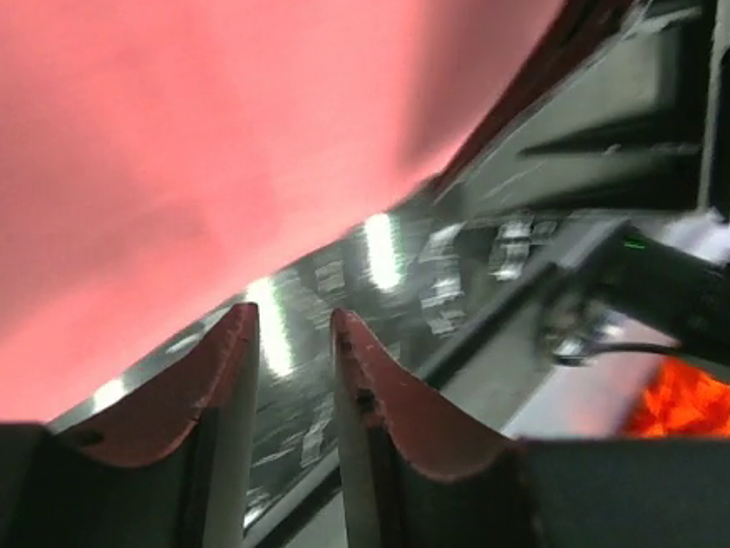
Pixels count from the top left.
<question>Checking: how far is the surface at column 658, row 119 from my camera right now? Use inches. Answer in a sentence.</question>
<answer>The camera is separated from the surface at column 658, row 119 by 7.5 in.</answer>
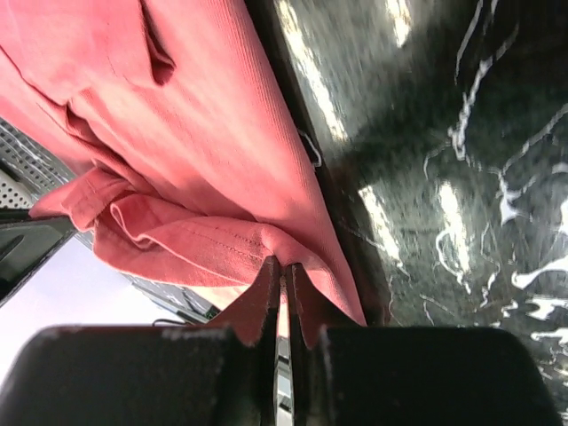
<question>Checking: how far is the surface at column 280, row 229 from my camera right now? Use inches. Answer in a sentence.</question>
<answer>The camera is separated from the surface at column 280, row 229 by 6.1 in.</answer>
